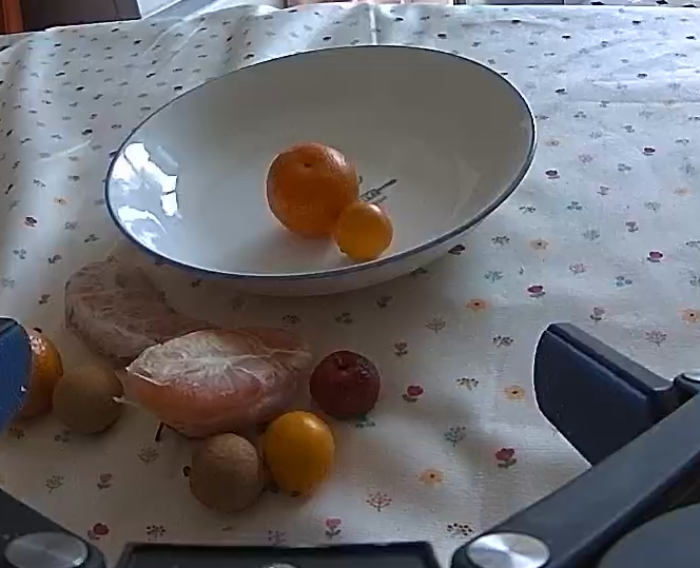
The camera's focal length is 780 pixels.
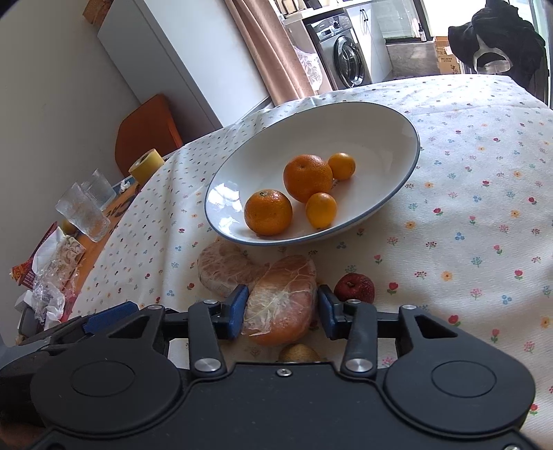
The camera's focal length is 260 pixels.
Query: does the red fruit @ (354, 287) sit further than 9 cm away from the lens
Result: yes
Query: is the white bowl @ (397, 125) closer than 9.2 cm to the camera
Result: no
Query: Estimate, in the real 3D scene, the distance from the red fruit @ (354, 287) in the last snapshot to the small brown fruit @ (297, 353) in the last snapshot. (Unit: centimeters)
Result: 5.2 cm
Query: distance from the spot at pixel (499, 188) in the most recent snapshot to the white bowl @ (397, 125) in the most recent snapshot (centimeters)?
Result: 10.9 cm
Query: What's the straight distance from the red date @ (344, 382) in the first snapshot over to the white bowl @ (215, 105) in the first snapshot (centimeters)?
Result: 21.4 cm
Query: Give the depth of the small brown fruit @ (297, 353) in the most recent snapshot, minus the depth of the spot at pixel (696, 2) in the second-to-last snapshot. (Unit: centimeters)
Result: -212.0 cm
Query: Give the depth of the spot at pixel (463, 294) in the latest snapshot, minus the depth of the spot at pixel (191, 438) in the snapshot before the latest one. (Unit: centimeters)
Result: -16.2 cm
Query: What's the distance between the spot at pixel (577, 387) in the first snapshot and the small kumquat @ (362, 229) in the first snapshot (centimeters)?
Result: 21.9 cm
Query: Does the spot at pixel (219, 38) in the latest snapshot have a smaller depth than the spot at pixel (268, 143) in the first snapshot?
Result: no
